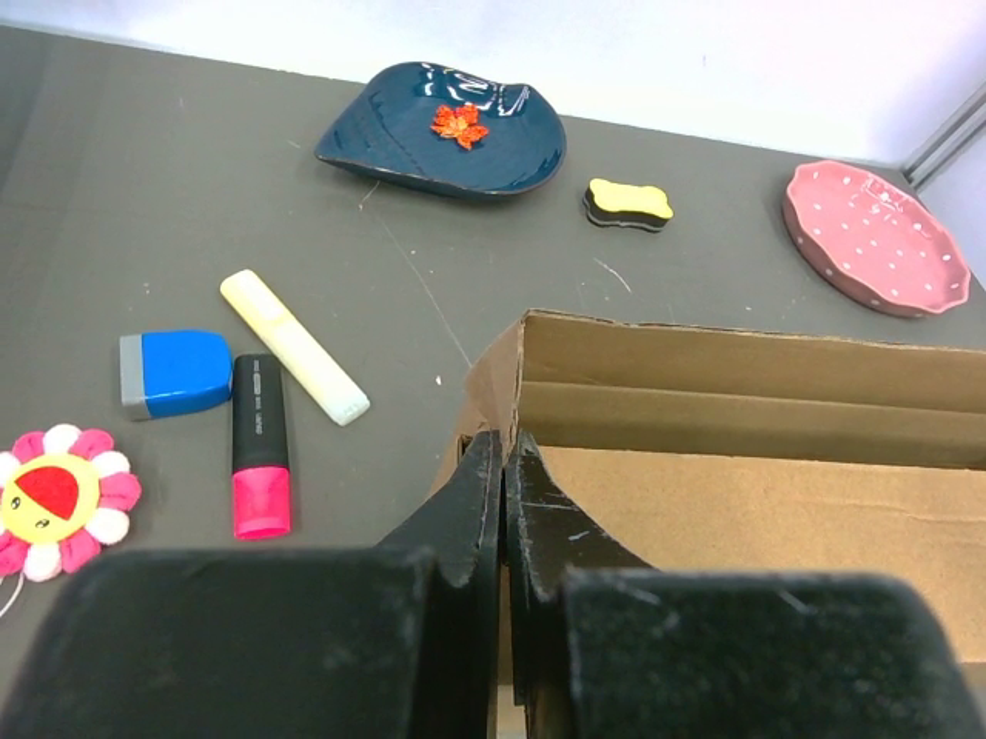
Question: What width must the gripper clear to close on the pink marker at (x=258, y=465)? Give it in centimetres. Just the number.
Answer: 2.6

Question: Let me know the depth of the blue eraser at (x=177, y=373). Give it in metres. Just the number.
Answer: 0.314

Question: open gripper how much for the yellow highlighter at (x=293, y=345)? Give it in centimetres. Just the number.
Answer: 2.3

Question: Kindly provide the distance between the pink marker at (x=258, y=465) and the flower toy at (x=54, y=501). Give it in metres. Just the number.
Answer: 0.086

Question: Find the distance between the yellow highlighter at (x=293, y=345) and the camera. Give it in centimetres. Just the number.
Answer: 35.0

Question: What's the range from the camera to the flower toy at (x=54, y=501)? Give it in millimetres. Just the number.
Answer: 268

